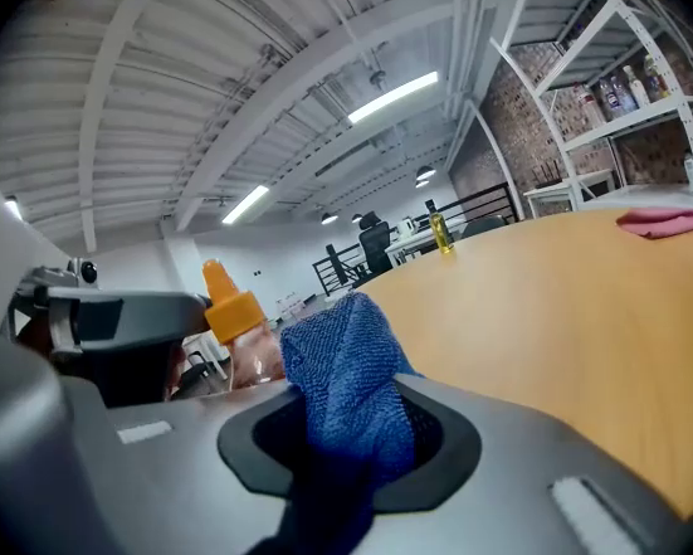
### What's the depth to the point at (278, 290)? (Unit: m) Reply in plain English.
It's 4.85 m away.

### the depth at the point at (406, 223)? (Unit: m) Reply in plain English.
Its depth is about 2.30 m.

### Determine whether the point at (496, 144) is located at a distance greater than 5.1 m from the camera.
No.

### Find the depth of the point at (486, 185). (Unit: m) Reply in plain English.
I'd say 3.41 m.

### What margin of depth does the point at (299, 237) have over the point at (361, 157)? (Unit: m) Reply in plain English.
The point at (299, 237) is 2.32 m farther back.

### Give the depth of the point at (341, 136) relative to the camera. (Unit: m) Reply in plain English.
Roughly 2.98 m.

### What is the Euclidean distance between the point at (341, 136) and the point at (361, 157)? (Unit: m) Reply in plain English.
approx 0.75 m

